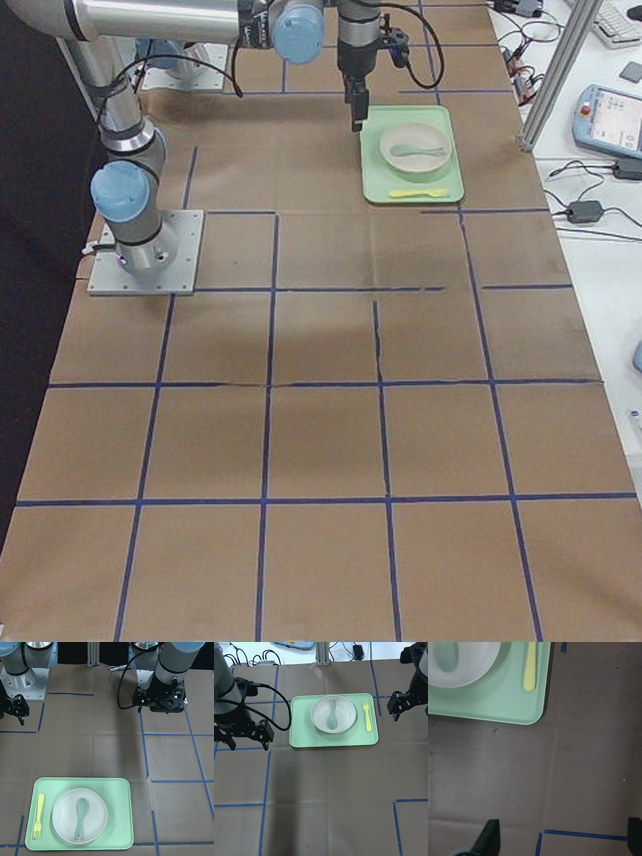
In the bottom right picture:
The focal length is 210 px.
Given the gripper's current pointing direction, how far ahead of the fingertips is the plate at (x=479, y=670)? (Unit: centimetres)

26

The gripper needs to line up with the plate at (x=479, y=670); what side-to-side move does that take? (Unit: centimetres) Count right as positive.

-14

